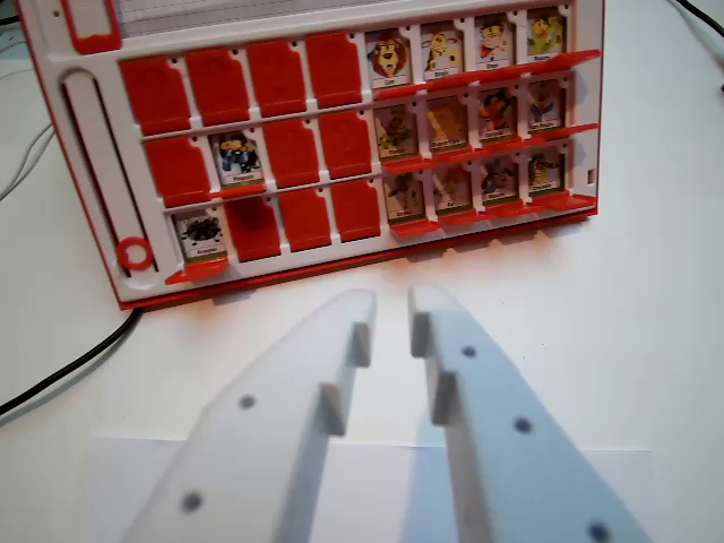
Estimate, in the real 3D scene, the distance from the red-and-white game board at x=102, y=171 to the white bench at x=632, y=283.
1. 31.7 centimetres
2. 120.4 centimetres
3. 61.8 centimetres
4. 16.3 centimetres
1
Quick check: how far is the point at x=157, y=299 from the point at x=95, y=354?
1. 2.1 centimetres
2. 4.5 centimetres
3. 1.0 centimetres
2
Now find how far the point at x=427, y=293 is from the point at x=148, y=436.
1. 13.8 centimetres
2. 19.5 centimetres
2
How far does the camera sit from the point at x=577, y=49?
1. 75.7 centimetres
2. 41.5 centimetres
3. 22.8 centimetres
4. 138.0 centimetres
3
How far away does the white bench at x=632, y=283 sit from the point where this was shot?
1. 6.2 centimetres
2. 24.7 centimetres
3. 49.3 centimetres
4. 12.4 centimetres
2
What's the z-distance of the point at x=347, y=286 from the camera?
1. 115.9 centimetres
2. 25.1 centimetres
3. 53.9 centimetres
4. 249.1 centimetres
2
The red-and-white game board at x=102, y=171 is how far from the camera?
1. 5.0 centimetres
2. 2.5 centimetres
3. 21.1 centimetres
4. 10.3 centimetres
3
